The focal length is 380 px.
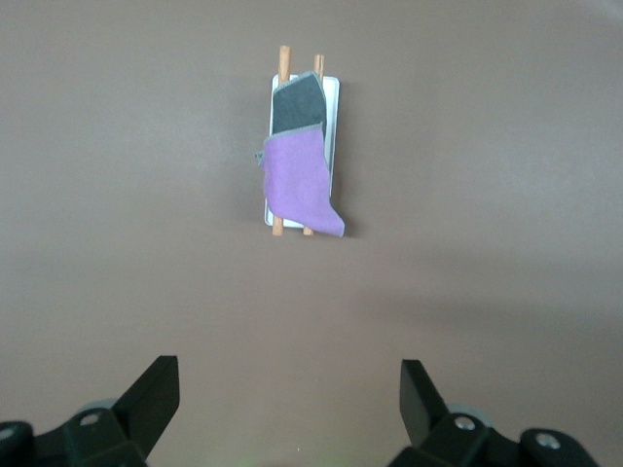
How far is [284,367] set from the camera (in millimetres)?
659

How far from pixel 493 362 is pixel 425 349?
4.49 inches

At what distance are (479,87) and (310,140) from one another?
11.72 inches

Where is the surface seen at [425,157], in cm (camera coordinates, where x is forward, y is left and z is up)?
(60.2, -17.8, 12.9)

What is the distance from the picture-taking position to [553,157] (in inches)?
23.15

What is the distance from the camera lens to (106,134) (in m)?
0.63

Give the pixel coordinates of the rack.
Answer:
[333, 116]

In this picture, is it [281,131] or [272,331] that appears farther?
[272,331]

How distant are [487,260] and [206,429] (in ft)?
1.89

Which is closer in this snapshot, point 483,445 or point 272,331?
point 483,445

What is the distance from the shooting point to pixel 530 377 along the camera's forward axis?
62.9 centimetres

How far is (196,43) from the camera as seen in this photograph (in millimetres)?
607

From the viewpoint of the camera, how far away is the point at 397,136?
0.60 meters

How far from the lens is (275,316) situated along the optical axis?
65.0 centimetres

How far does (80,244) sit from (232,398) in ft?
1.25

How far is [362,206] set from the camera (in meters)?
0.62

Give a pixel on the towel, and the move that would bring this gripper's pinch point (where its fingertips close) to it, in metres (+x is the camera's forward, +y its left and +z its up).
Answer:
[297,179], offset (0.333, 0.012, 0.139)

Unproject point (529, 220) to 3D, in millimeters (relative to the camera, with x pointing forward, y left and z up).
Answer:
(601, -344, 28)

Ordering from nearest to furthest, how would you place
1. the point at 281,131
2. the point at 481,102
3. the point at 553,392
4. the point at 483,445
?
the point at 483,445, the point at 281,131, the point at 481,102, the point at 553,392
